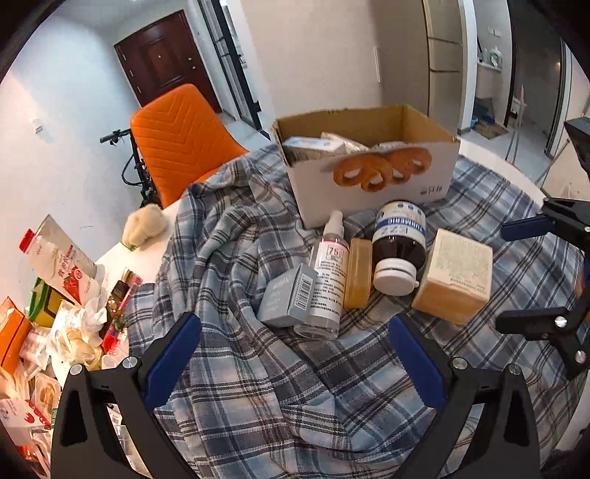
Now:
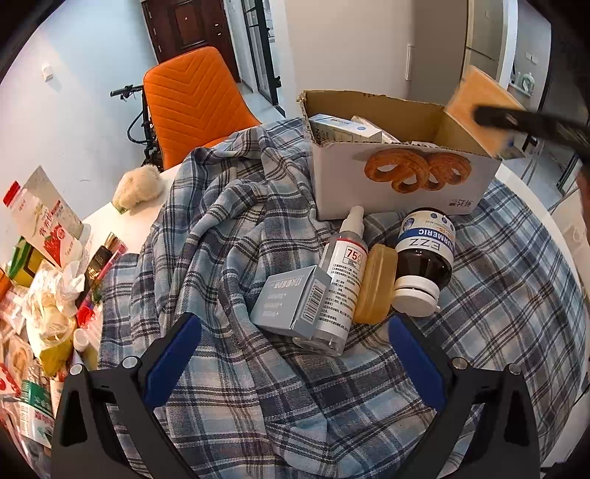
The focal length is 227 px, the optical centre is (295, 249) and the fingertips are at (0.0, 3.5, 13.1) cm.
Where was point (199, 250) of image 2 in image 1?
[207, 269]
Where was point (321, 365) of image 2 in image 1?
[322, 347]
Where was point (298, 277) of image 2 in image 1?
[290, 275]
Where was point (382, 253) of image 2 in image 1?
[357, 245]
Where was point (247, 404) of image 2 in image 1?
[263, 391]
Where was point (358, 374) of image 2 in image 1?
[356, 351]
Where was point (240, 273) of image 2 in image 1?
[245, 283]
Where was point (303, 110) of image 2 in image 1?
[276, 138]
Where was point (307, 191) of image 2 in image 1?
[292, 206]
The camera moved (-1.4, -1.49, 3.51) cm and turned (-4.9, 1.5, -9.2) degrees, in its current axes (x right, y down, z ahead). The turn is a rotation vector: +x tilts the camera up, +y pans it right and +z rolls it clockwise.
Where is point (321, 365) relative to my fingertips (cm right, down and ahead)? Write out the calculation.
In image 1: (322, 347)
Lens distortion: too large to triangulate
Depth ≈ 15.3 cm
Right of the camera ≈ 2.0 cm
Down from the camera ≈ 8.7 cm
Offset = (right, down, depth) - fingertips = (2.0, 8.7, 15.3) - (0.0, 3.5, 13.1) = (2.0, 5.2, 2.2) cm
Between the fingers? no
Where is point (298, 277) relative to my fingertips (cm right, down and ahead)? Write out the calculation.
In image 1: (290, 275)
Lens distortion: small
Corrected for the turn = (290, 275) rotated by (4.9, -1.5, 9.2) degrees = (282, 254)
Parallax in y = 254 - 277 = -23 px
Pixels from centre = 254 - 249 = 5 px
Depth = (focal length · move down - pixels from centre · move ahead) / parallax = (227 · (-1.49) - 5 · 3.51) / (-23) = (-338.23 - 17.55) / (-23) = -355.78 / (-23) = 15.5 cm
Right of the camera = (x - centre x) · depth / focal length = (298 - 295) · 15.5 / 227 = 0.2 cm
Down from the camera = (y - centre y) · depth / focal length = (277 - 249) · 15.5 / 227 = 1.9 cm
Offset = (right, down, depth) - fingertips = (0.2, 1.9, 15.5) - (0.0, 3.5, 13.1) = (0.2, -1.6, 2.4) cm
Between the fingers? no
